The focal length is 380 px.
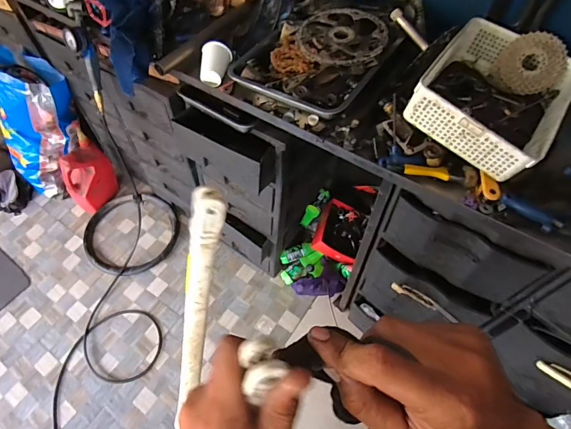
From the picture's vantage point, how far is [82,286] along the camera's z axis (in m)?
1.50

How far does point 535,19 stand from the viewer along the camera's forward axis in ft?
2.65

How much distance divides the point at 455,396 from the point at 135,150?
1.49 meters

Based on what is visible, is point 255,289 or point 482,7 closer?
point 482,7

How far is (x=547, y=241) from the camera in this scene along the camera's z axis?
0.68 m

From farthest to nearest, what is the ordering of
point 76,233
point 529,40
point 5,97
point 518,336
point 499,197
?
point 76,233 → point 5,97 → point 518,336 → point 529,40 → point 499,197

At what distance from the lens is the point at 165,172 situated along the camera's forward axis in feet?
4.87

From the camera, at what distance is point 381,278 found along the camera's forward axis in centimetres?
102.9

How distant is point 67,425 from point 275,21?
1435 mm

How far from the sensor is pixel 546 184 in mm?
771

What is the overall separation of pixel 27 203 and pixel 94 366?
0.86 m

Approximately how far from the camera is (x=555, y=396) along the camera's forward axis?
3.333 ft

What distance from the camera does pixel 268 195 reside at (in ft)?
3.75

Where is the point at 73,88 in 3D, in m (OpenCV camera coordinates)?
(-0.836, -0.497, 1.442)

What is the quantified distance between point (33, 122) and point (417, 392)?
1688mm

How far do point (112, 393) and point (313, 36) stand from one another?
129.7 centimetres

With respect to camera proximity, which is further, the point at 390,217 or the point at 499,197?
the point at 390,217

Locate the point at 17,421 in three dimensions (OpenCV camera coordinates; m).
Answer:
(-0.905, 0.699, 1.221)

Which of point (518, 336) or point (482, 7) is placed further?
point (518, 336)

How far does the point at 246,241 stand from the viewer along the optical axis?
1367 millimetres

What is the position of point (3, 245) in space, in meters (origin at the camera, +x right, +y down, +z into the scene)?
(-1.219, 0.133, 1.561)

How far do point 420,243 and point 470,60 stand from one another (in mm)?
436

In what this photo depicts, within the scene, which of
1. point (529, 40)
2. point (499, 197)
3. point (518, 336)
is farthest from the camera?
point (518, 336)
